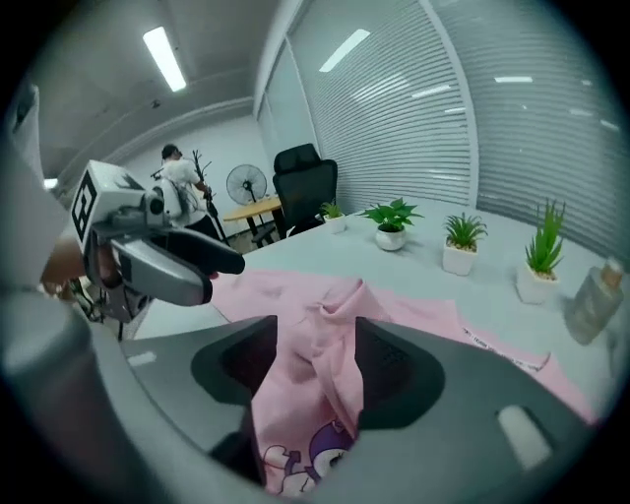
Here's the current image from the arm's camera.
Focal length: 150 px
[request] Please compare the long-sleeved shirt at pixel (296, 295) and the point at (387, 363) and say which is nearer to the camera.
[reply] point at (387, 363)
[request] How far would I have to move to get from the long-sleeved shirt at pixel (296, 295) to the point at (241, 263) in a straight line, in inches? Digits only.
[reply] 4.4
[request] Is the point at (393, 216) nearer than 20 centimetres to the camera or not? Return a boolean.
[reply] false
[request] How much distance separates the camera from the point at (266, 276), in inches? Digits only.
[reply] 11.9
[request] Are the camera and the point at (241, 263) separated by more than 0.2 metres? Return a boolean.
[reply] false
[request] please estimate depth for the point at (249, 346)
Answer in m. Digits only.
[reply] 0.061
